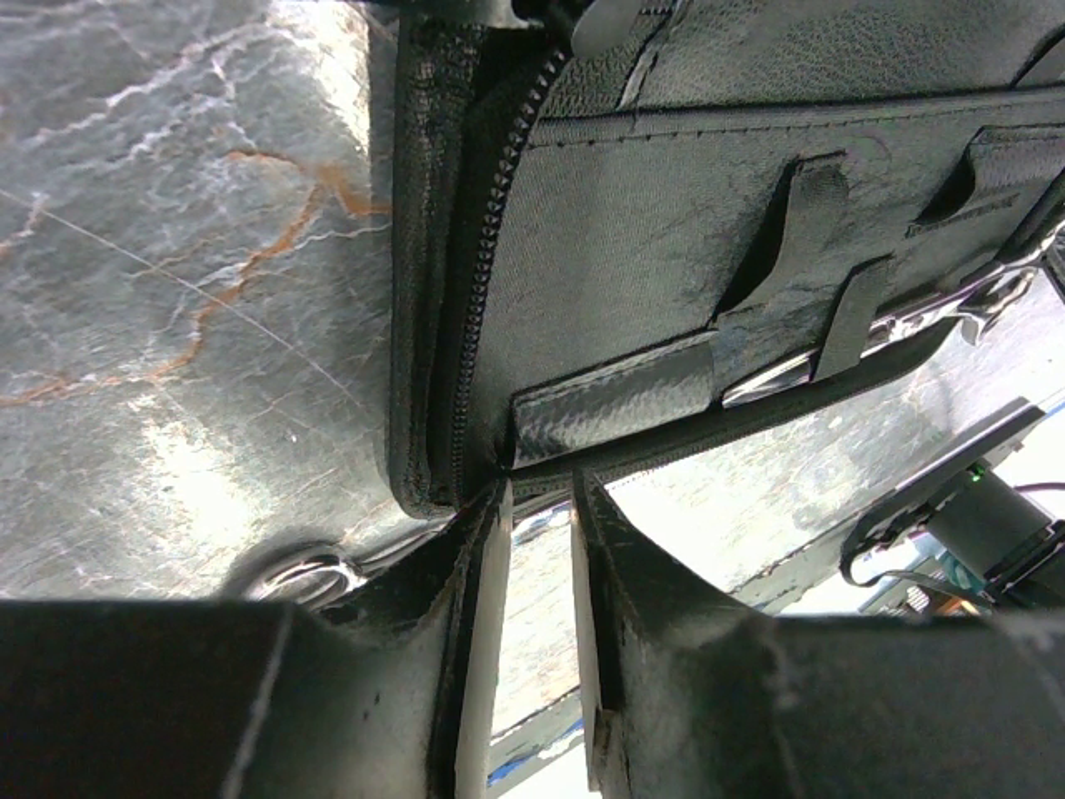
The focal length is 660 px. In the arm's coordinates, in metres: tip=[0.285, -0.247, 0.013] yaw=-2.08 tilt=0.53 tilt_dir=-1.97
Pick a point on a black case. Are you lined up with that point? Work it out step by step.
Black case: pixel (634, 223)
Going straight down, the gripper lands at: (532, 479)
Error right in the image ≈ 0.022 m
Error up in the image ≈ 0.059 m
Image right, in the arm's axes = (cos(yaw), sin(yaw)) = (cos(-2.08), sin(-2.08)) = (-0.487, -0.873)
Image up, in the arm's axes = (-sin(yaw), cos(yaw)) = (0.873, -0.487)
Move = error right × image right + error up × image up = 0.022 × (-0.487, -0.873) + 0.059 × (0.873, -0.487) = (0.041, -0.048) m
Target = tip + move = (0.285, -0.247) + (0.041, -0.048) = (0.326, -0.295) m
Length of the move = √(0.041² + (-0.048)²) = 0.063 m
Lined up (within 0.02 m)? 0.063 ≥ 0.02, so no
